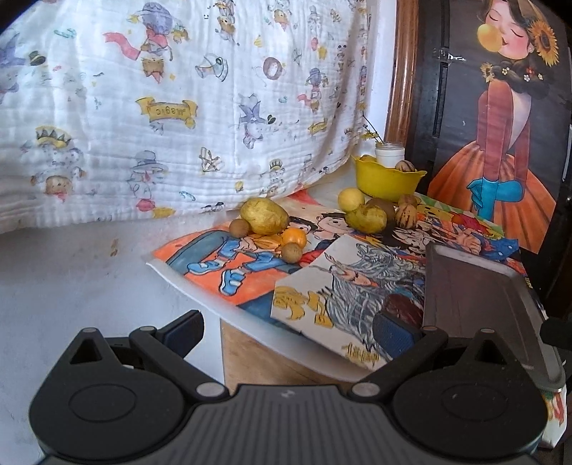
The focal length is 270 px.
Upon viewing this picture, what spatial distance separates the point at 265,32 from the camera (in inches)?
10.49

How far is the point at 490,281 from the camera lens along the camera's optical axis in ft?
1.110

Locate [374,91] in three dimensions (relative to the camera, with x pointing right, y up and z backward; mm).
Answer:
(280, 508, -721)

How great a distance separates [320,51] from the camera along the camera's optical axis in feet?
1.213

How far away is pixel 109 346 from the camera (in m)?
0.071

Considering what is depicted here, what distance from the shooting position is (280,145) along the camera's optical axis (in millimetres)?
384

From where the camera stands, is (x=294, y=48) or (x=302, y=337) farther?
(x=294, y=48)

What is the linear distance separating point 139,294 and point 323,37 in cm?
50.6

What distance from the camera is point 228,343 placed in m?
0.483

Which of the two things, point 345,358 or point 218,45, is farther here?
point 218,45

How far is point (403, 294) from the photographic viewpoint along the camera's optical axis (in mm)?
278

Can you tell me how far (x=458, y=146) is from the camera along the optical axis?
0.812 m

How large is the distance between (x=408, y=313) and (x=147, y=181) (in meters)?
0.302

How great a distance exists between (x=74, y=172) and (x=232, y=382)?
519 mm

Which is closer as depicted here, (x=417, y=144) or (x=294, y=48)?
(x=294, y=48)

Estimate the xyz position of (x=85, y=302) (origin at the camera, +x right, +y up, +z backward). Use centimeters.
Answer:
(-22.6, -6.1, -22.7)

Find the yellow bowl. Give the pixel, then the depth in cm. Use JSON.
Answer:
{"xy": [387, 180], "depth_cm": 61.6}

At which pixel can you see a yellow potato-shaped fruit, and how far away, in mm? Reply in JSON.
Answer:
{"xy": [264, 215], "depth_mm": 365}

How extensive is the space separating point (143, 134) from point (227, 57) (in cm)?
13.5
